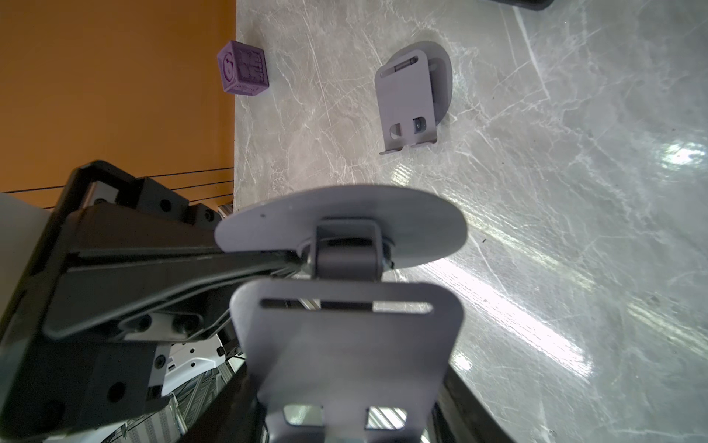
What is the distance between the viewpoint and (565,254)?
209 millimetres

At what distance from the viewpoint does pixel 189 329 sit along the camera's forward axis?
11.7cm

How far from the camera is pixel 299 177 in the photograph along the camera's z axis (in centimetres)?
42.1

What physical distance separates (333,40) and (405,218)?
0.32 metres

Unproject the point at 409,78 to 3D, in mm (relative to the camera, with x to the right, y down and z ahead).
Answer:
(62, -124, 242)

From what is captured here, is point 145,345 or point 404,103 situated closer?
point 145,345

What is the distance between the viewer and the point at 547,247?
216 millimetres

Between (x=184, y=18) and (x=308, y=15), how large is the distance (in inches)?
11.16

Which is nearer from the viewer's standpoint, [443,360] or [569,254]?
[443,360]

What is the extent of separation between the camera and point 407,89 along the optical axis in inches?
9.65

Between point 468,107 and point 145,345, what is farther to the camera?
point 468,107

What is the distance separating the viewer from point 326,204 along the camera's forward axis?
67 mm

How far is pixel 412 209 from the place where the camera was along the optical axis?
7.4 cm

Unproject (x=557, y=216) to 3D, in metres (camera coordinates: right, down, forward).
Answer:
(0.177, 0.000, 0.207)

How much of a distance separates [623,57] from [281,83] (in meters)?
0.38

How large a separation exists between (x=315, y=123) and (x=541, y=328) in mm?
348

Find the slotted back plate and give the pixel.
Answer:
[345,346]

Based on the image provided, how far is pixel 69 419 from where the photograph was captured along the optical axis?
0.08 m
